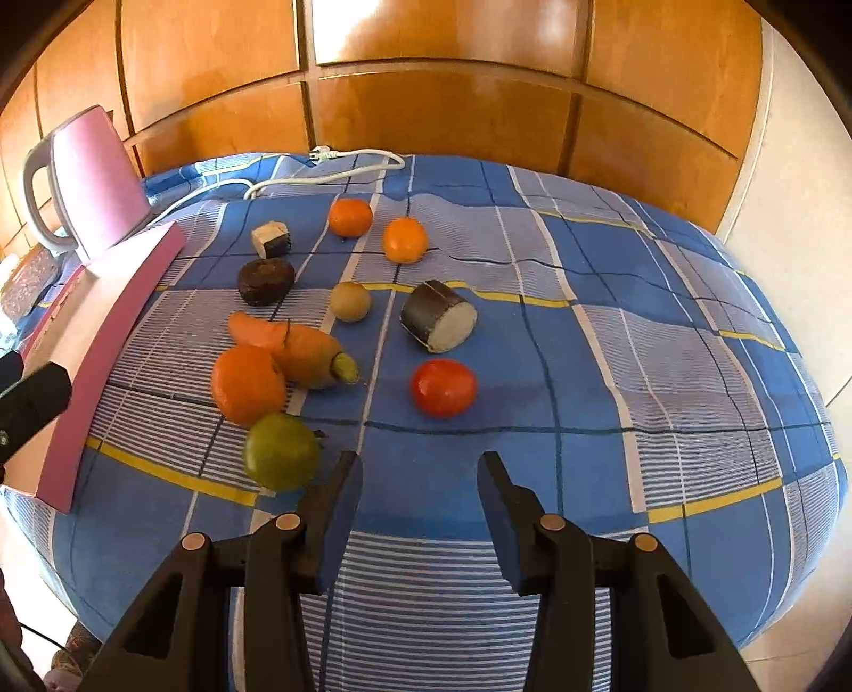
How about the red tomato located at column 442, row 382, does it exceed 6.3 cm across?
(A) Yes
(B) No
(B)
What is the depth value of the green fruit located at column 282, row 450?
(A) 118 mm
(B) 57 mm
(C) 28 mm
(A)
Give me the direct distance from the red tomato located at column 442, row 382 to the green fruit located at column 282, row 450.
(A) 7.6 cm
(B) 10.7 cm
(A)
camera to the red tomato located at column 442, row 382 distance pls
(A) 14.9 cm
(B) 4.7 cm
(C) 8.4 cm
(A)
